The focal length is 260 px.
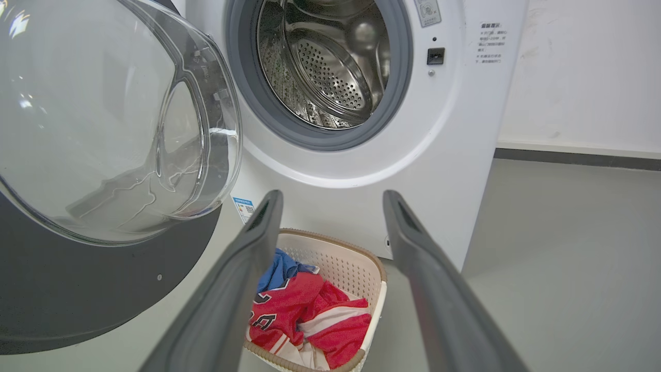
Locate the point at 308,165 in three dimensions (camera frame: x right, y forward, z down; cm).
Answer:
(-4.4, 56.9, -4.1)

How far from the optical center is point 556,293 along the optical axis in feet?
1.745

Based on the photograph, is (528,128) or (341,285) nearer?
(341,285)

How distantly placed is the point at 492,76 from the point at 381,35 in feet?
1.526

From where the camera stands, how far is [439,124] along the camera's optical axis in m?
0.400

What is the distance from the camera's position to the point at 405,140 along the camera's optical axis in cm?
44.7

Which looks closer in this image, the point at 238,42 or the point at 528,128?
the point at 238,42

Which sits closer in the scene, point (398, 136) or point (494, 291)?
point (398, 136)

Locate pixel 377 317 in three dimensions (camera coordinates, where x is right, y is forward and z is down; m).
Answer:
(0.074, 0.381, 0.201)

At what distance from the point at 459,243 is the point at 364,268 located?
0.656 feet

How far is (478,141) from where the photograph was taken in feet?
1.255

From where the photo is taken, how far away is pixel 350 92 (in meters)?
0.826

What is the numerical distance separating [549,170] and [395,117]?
2.563 ft

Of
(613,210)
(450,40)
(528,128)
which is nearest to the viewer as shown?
(450,40)

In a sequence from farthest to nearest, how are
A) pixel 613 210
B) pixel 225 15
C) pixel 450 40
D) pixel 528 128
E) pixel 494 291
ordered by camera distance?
pixel 528 128 > pixel 613 210 > pixel 494 291 > pixel 225 15 > pixel 450 40

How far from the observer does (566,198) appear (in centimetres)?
74.6

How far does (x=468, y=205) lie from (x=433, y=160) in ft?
0.360

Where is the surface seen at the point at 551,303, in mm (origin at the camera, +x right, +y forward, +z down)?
(472, 517, 253)

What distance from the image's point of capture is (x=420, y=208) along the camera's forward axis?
49.7cm

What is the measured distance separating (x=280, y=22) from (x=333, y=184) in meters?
0.559

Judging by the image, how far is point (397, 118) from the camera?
1.418 feet

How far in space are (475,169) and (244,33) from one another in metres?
0.476

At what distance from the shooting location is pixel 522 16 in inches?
11.03
